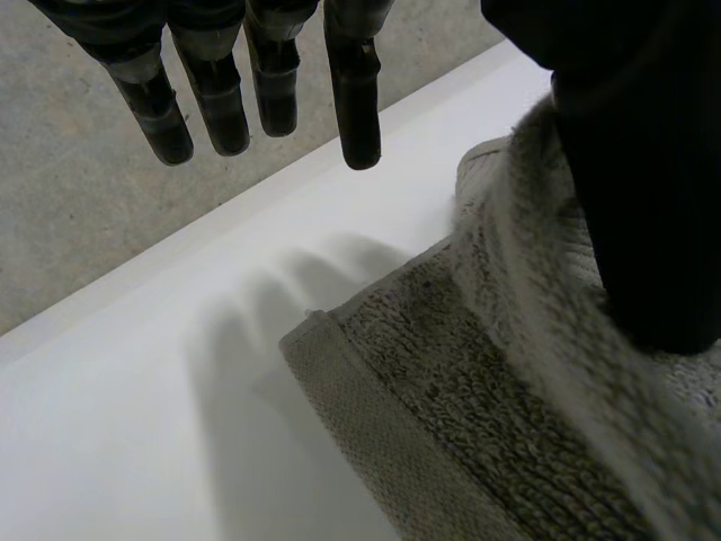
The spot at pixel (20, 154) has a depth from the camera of 0.42 metres.
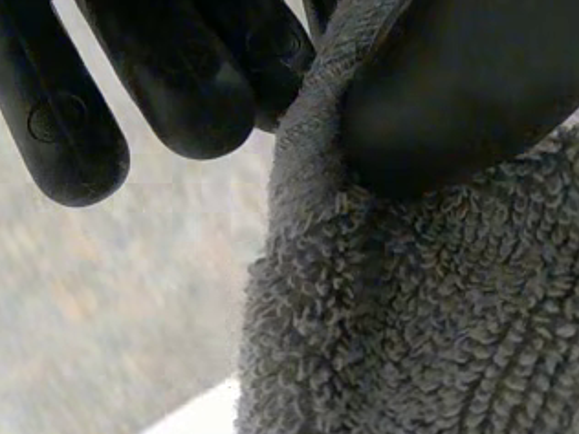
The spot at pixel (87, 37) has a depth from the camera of 0.66 metres.
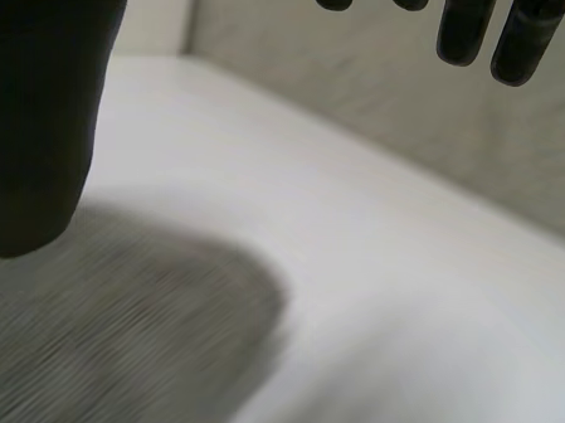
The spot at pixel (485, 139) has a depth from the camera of 0.63 metres.
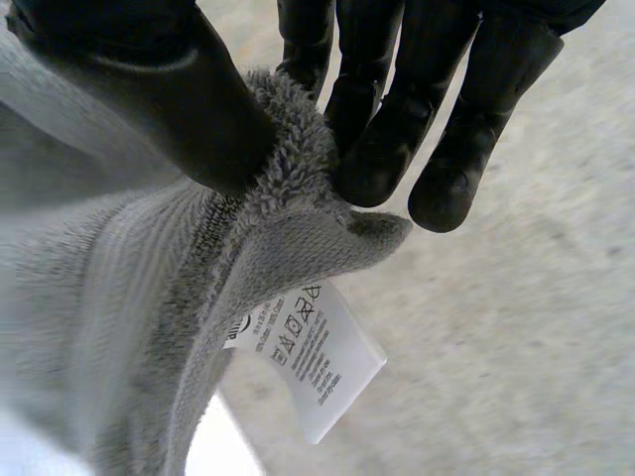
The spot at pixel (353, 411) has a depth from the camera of 0.58 metres.
